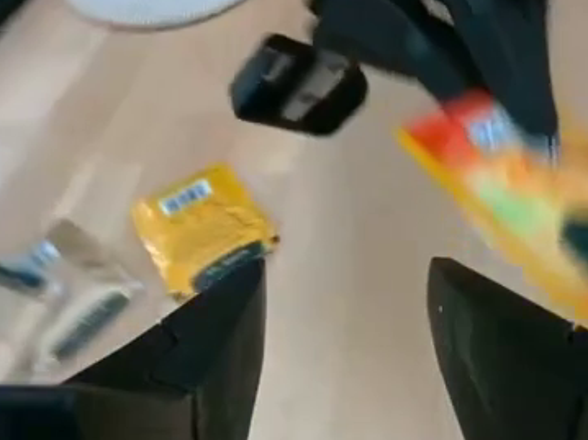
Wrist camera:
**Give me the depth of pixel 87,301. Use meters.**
About 0.278 m.

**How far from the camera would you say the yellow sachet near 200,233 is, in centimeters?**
About 29.4 cm.

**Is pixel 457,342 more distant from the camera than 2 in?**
Yes.

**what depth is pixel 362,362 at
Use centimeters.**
About 24.8 cm.

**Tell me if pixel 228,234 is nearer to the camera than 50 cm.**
Yes.

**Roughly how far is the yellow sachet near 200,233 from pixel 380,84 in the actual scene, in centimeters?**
About 16.6 cm.

